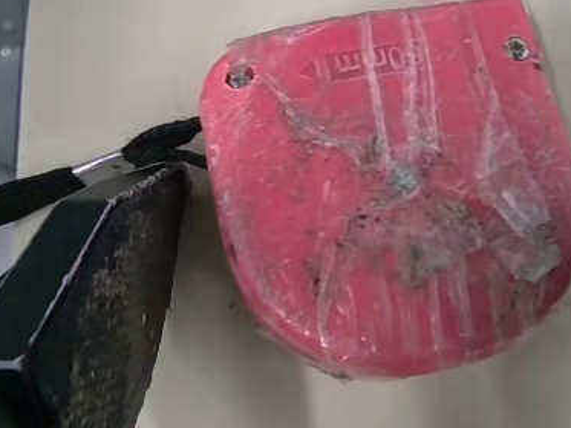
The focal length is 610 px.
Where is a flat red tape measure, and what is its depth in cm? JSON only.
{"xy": [391, 223], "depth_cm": 8.4}
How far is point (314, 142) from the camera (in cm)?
8.8
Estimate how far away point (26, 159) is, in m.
0.101
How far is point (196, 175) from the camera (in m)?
0.104
